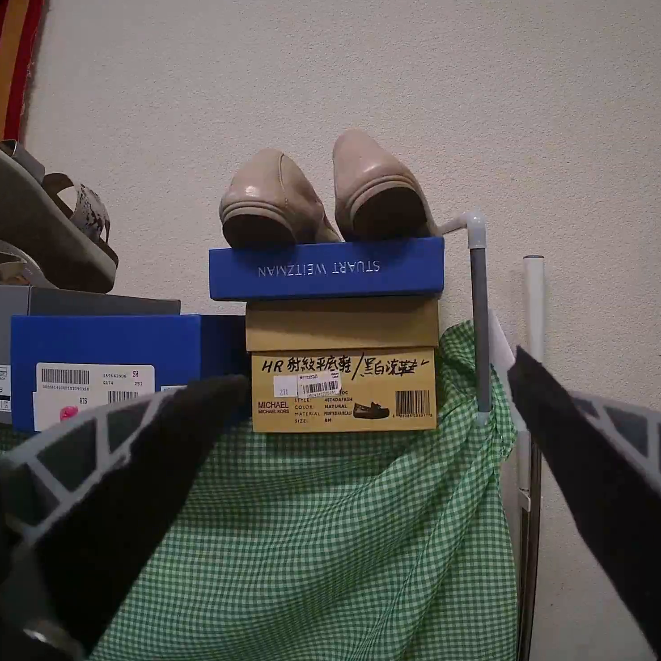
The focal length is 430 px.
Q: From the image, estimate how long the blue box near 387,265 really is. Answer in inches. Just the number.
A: 7
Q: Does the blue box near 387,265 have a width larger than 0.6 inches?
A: Yes
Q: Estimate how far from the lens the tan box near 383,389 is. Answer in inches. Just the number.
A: 13
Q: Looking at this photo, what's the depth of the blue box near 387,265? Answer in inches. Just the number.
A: 11
